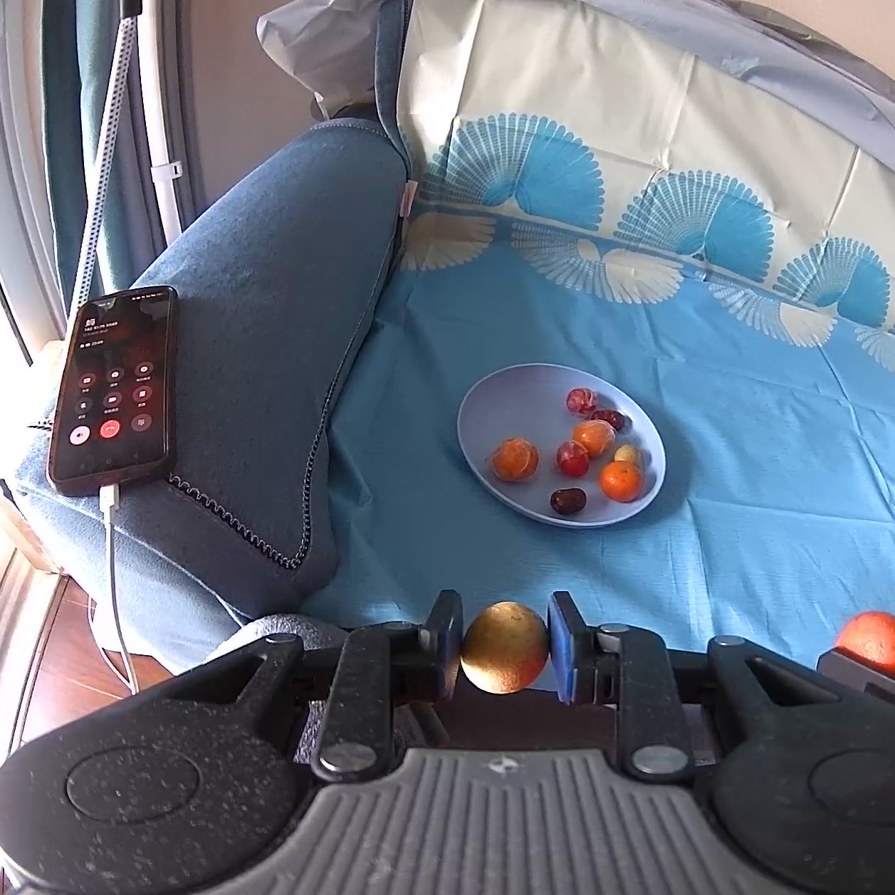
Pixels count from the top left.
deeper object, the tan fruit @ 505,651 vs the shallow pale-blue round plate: shallow pale-blue round plate
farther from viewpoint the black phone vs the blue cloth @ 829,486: blue cloth
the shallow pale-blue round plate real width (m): 0.201
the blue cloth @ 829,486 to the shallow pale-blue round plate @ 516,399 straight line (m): 0.386
